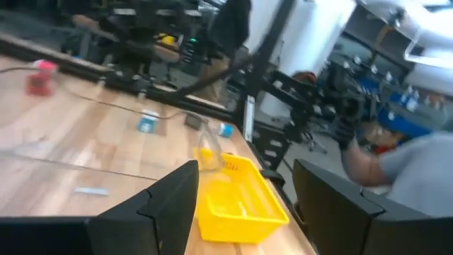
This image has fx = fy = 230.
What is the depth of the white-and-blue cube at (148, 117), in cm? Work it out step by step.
Actual size: about 4.9 cm
Endpoints: (144, 132), (151, 110)
Size in the image = sqrt((151 - 144)^2 + (132 - 110)^2) = 23 px
Distance = focal length * actual size / size in the image = 230 * 4.9 / 23 = 49.0 cm
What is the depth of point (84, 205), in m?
0.275
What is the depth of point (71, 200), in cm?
27.4
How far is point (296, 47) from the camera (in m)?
3.918
